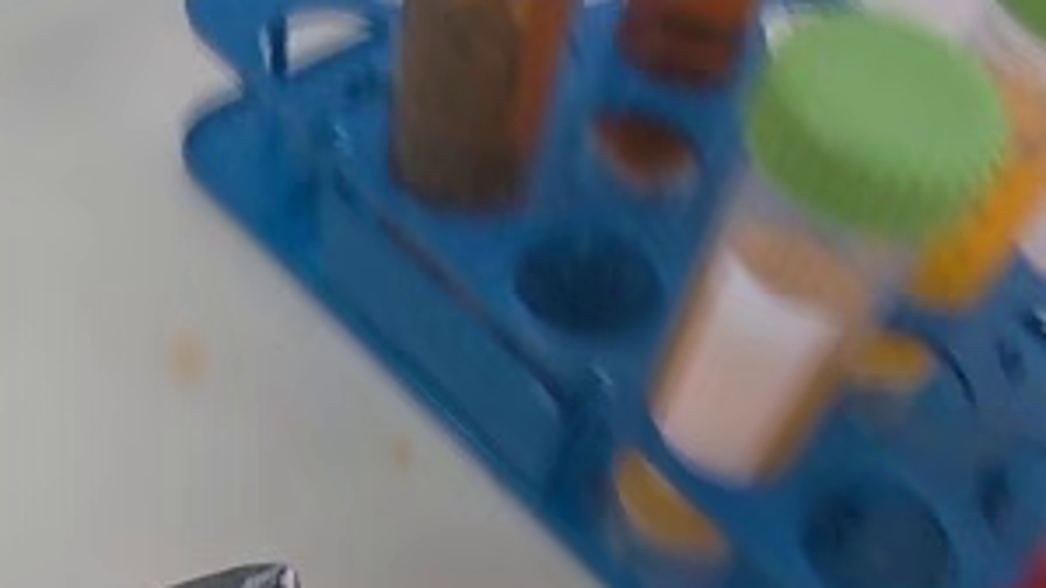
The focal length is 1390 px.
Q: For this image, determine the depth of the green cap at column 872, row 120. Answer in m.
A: 0.174 meters
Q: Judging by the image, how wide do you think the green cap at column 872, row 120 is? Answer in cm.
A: 3.1 centimeters
